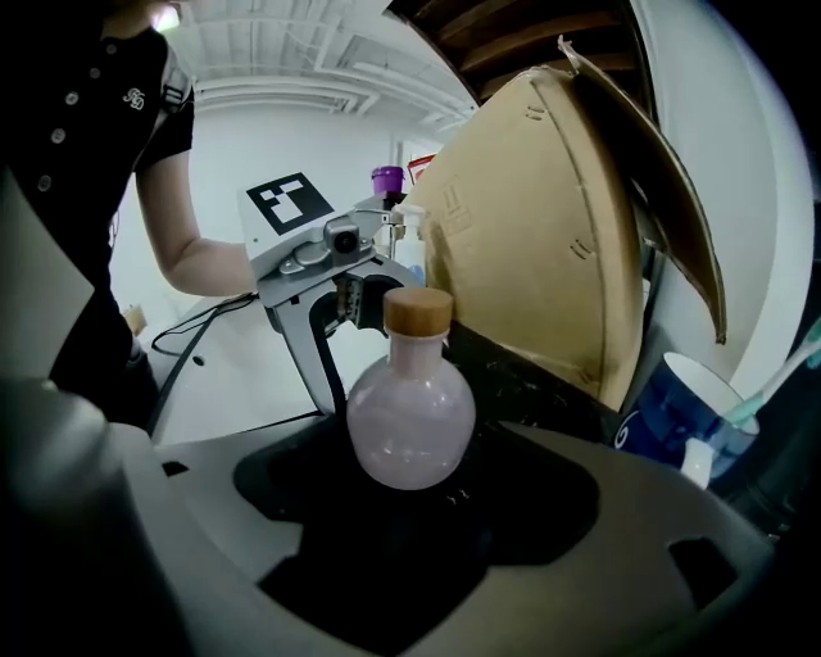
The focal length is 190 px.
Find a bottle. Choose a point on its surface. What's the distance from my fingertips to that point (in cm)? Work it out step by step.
Where the fingertips would meet: at (399, 416), depth: about 10.7 cm
Bottle: at (408, 417), depth: about 6.3 cm
Ahead = object depth - fingertip depth = 6.3 - 10.7 = -4.4 cm
Right of the fingertips: about 0.6 cm
Down from the fingertips: about -2.1 cm
Total distance = sqrt(ahead^2 + right^2 + down^2) = sqrt((-4.4)^2 + 0.6^2 + (-2.1)^2) = 4.9 cm
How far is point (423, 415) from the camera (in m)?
0.063
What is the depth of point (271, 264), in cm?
12.3
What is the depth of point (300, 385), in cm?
18.2
